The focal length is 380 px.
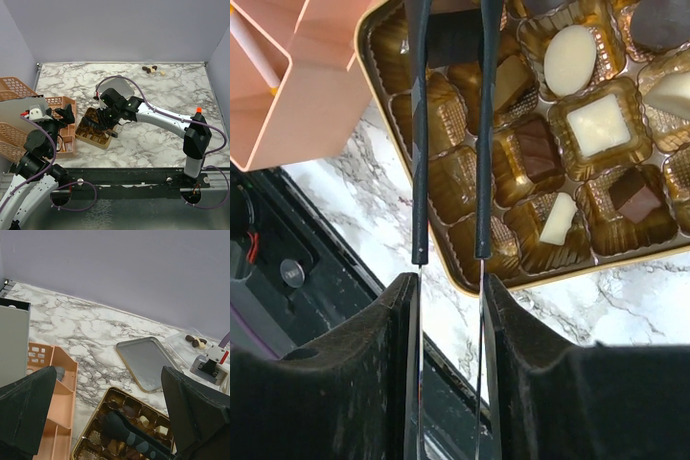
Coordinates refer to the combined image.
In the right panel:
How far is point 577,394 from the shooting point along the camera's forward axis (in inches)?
1.43

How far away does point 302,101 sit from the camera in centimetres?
23.1

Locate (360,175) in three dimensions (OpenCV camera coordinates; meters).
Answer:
(-0.083, -0.046, 0.315)

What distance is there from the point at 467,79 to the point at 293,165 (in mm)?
199

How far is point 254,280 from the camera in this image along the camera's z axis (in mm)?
403

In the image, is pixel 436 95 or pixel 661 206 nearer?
pixel 661 206

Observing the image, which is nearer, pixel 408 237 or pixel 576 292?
pixel 576 292

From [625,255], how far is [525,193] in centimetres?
6.9

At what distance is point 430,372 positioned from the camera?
0.35 metres

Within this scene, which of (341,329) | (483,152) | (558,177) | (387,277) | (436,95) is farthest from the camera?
(387,277)

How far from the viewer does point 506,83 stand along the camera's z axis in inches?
8.68

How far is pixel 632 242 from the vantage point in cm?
20.0

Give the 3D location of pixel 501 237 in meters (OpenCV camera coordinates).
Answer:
(0.026, 0.005, 0.237)

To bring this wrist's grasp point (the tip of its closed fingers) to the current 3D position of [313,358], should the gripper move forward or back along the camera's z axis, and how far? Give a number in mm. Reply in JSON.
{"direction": "back", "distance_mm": 81}

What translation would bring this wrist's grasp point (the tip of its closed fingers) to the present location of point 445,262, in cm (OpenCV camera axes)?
(-0.6, 0.0, 8.9)

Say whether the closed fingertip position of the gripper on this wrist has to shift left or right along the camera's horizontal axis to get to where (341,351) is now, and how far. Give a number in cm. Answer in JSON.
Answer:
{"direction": "left", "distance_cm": 2.0}

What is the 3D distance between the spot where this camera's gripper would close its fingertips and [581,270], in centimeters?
8.9

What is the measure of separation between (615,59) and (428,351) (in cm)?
27.1

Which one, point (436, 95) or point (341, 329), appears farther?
point (436, 95)

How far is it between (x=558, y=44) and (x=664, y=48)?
2.13 inches

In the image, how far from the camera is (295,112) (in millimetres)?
233

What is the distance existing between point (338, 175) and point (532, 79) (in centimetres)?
18.6

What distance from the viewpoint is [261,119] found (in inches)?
11.10

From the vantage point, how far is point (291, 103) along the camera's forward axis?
22.4cm

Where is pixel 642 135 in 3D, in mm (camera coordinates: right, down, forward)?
(98, -51, 199)

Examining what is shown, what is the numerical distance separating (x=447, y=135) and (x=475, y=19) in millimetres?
123

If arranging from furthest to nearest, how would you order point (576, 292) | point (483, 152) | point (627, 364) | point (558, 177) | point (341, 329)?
point (576, 292) > point (558, 177) > point (483, 152) > point (341, 329) > point (627, 364)
